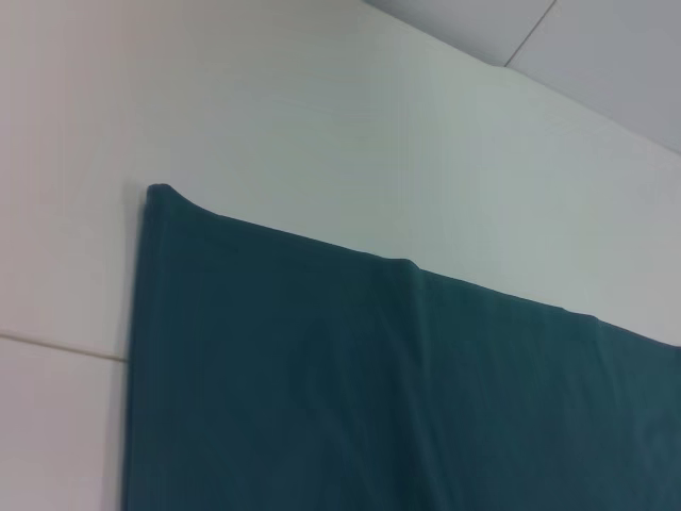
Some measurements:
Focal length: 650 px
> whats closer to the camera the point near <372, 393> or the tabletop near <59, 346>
tabletop
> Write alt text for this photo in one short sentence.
A dark teal piece of fabric with soft folds lies on a plain white surface.
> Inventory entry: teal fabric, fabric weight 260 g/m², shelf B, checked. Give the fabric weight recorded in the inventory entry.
260 g/m²
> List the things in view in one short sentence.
A dark teal cloth, a white surface with a thin seam, and a pale grey area with a dark line are in view.
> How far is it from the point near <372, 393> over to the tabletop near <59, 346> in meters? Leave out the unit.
0.16
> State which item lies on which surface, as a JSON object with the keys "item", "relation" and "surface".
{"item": "dark teal cloth", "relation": "on", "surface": "white surface"}
